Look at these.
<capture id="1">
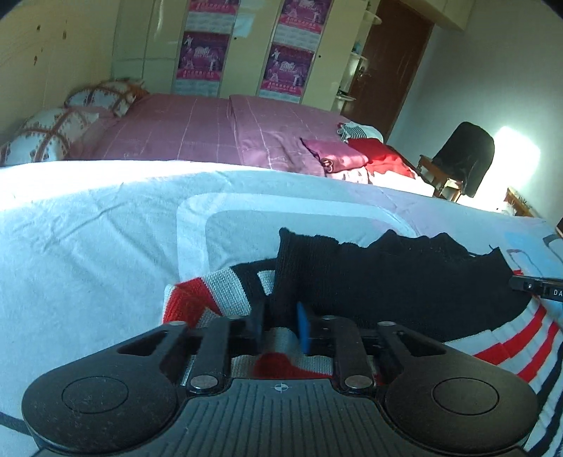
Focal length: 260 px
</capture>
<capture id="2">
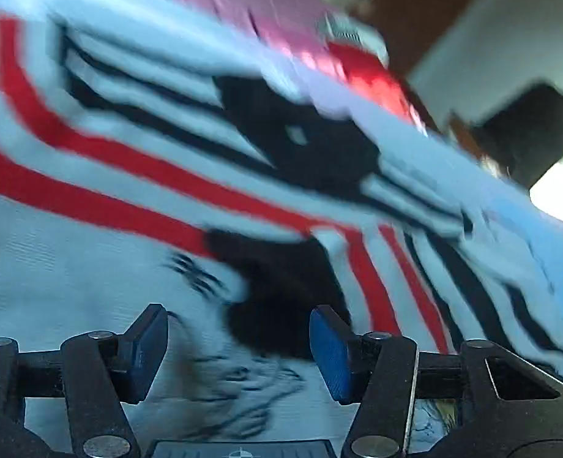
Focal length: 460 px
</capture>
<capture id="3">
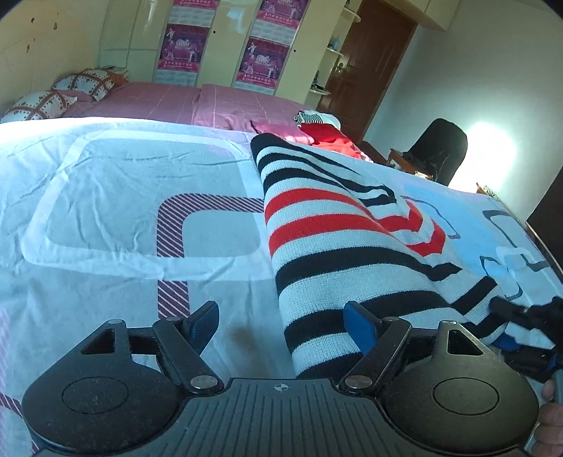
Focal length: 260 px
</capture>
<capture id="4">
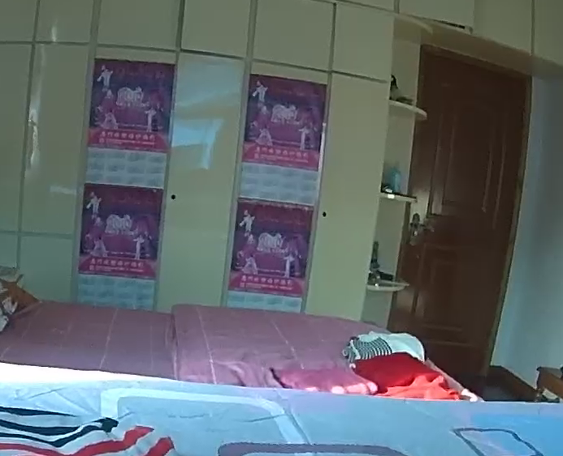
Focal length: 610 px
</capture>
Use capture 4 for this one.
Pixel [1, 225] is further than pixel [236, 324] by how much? Approximately 1.7ft
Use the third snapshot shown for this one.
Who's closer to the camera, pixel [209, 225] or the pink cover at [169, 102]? Pixel [209, 225]
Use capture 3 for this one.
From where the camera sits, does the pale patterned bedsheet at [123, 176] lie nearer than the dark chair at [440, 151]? Yes
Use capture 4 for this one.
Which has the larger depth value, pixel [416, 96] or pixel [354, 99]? Pixel [416, 96]
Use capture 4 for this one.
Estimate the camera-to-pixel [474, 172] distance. Approximately 12.7ft
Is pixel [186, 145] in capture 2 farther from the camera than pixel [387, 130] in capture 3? No
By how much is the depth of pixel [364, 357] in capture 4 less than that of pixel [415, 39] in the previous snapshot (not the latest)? 1.2ft
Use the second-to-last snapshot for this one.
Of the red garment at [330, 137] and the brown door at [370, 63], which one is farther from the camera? The brown door
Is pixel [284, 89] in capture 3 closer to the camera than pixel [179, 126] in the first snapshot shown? No
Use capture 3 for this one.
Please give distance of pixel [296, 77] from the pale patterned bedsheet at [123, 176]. Approximately 8.3ft
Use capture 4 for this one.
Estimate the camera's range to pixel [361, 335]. Approximately 7.2ft
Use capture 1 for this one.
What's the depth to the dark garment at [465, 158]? Approximately 6.8ft
